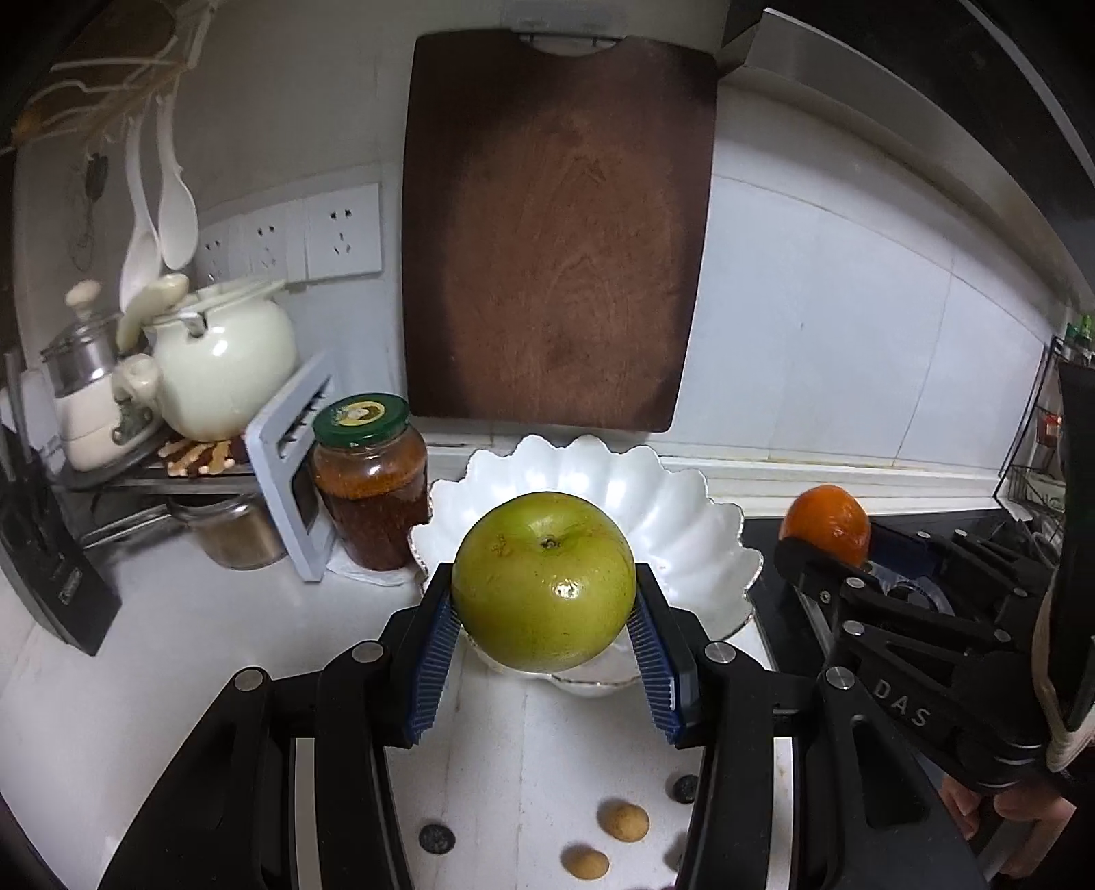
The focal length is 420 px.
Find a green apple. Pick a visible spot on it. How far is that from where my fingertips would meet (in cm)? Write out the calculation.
Where the fingertips would meet: at (542, 574), depth: about 13.1 cm
Green apple: at (545, 580), depth: about 8.8 cm
Ahead = object depth - fingertip depth = 8.8 - 13.1 = -4.3 cm
Right of the fingertips: about 0.1 cm
Down from the fingertips: about -1.0 cm
Distance = sqrt(ahead^2 + right^2 + down^2) = sqrt((-4.3)^2 + 0.1^2 + (-1.0)^2) = 4.4 cm
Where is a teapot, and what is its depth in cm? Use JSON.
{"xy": [218, 355], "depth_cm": 25.4}
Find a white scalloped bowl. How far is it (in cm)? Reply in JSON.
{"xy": [690, 521], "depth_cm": 39.2}
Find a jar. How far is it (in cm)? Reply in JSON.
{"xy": [369, 480], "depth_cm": 30.3}
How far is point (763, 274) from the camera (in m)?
0.350
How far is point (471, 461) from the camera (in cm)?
39.6
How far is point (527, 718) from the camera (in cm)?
25.7
